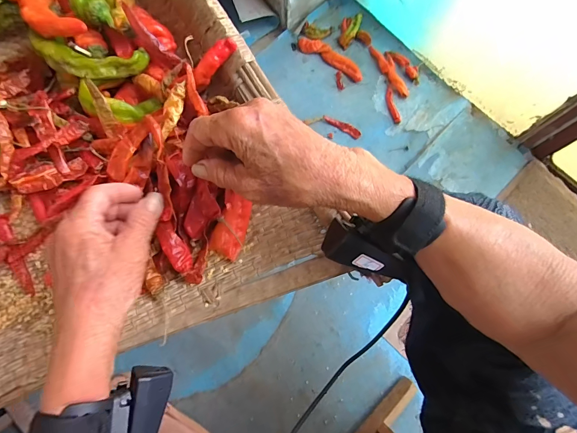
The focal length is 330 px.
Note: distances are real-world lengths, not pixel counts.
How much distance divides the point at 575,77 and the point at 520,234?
26.74 inches

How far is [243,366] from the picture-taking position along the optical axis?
0.672 m

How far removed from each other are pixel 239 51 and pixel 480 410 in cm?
42.0

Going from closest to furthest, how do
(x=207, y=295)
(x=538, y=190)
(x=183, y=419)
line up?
(x=207, y=295) → (x=183, y=419) → (x=538, y=190)

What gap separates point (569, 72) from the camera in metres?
0.678

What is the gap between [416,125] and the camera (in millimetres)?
847

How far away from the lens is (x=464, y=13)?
785 mm

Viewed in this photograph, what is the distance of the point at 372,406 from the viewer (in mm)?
662

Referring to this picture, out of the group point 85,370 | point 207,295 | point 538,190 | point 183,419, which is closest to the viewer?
point 85,370

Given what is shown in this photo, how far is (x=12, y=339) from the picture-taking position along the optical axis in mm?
314

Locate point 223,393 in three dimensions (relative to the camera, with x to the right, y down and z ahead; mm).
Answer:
(-130, 352, 665)

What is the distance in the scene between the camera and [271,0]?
2.842 feet

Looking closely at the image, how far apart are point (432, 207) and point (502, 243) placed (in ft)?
0.199

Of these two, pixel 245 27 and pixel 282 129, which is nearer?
pixel 282 129

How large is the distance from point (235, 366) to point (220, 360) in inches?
1.36

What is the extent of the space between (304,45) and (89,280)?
85.2 centimetres

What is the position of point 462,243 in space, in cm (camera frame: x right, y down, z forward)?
(11.9, 1.8, 22.6)

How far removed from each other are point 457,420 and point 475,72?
0.827 metres

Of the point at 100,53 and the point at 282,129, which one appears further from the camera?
the point at 100,53

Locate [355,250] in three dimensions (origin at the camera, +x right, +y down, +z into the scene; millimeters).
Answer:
(53, 27, 257)

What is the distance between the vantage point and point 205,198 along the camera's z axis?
32.2 centimetres

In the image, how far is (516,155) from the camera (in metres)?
0.841
